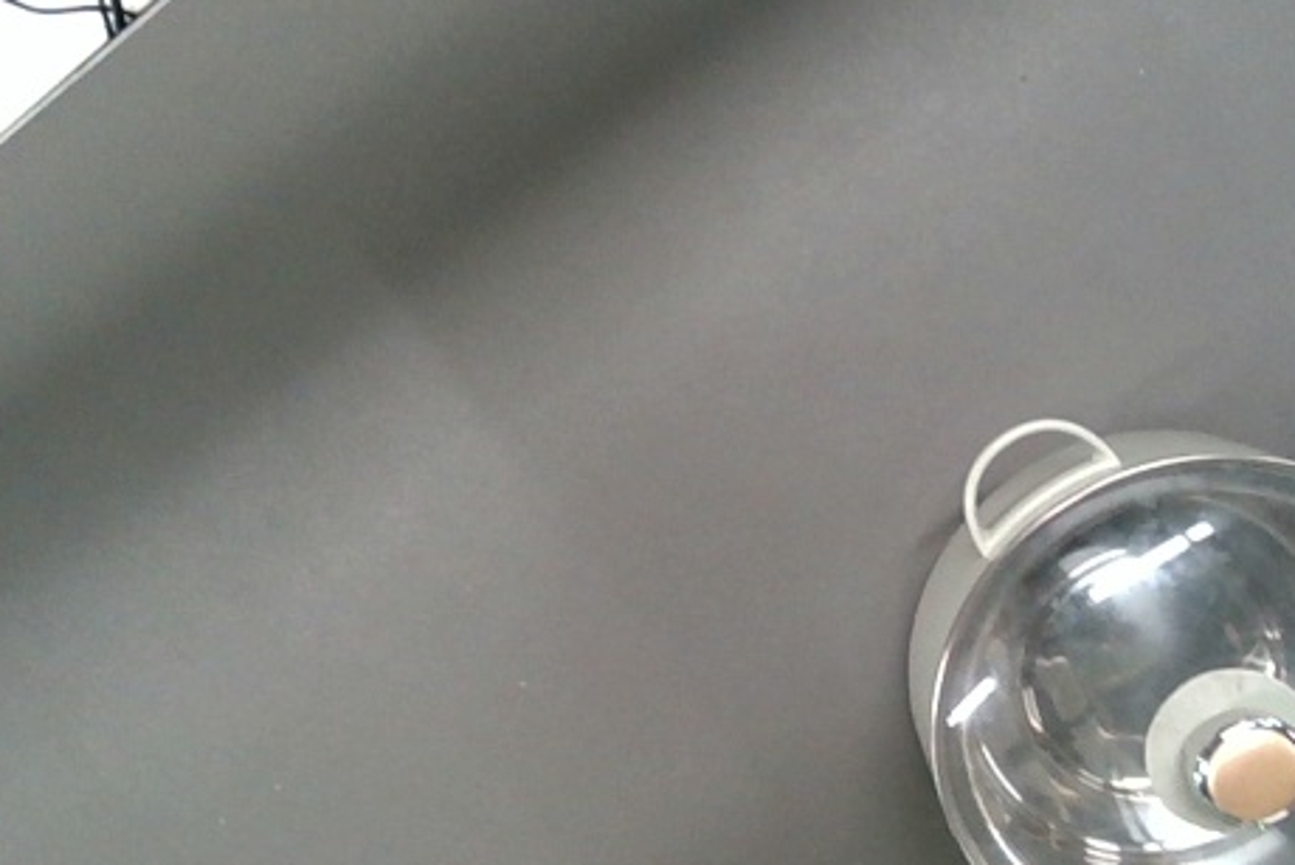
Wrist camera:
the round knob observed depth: 16.3 in
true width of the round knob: 1.6 in
